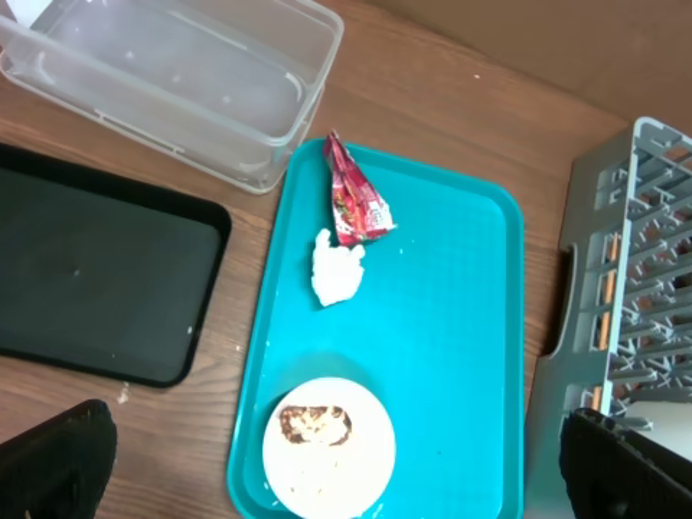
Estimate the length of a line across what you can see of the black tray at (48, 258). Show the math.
Physical size: about 18.8 cm
Edges: (22, 356), (74, 164)
Size in the image = sqrt((74 - 22)^2 + (356 - 164)^2) = 199 px
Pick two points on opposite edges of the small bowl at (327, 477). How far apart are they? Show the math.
Physical size: about 12.3 cm
Edges: (263, 448), (394, 448)
Size in the image = 394 - 263 = 131 px
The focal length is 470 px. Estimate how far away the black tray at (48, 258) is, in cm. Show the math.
Depth = focal length * physical size / size in the image = 470 * 18.8 / 199 = 44.4 cm
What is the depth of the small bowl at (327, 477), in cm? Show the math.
Depth = focal length * physical size / size in the image = 470 * 12.3 / 131 = 44.1 cm
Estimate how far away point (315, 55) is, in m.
0.551
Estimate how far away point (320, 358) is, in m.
0.485
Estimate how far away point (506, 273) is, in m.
0.577
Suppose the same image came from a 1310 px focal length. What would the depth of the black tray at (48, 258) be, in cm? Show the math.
Depth = focal length * physical size / size in the image = 1310 * 18.8 / 199 = 123.8 cm
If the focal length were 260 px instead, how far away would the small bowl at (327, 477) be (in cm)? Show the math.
Depth = focal length * physical size / size in the image = 260 * 12.3 / 131 = 24.4 cm
